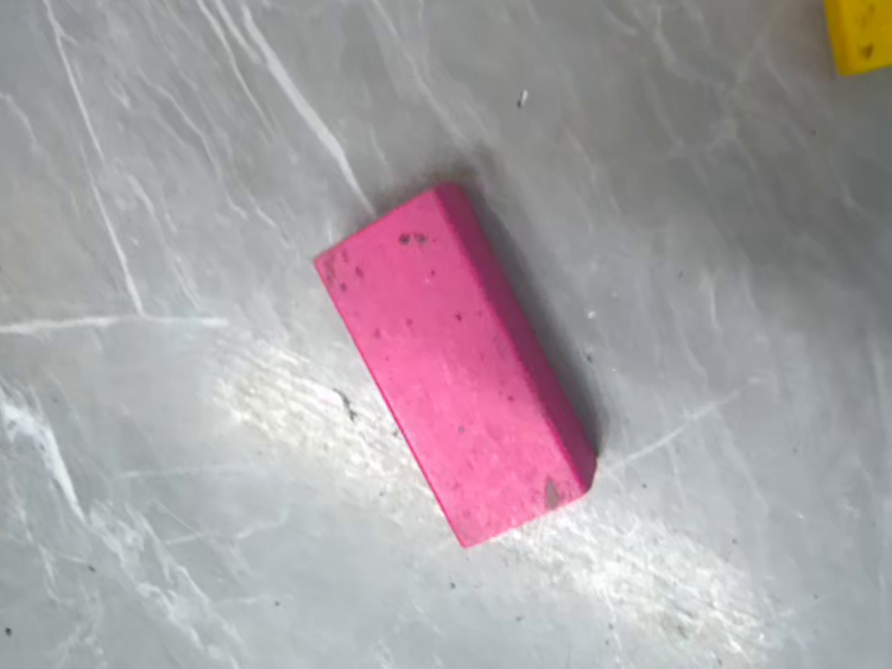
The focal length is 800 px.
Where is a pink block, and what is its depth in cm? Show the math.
Pixel: (459, 364)
Edges: (383, 214), (542, 516)
Apparent span = sqrt((542 - 383)**2 + (516 - 214)**2) = 341 px
Physical span ~ 6.0 cm
Depth = focal length * physical span / apparent span = 800 * 6.0 / 341 = 14.1 cm
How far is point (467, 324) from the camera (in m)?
0.146
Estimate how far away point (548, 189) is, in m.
0.153
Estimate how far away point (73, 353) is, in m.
0.182
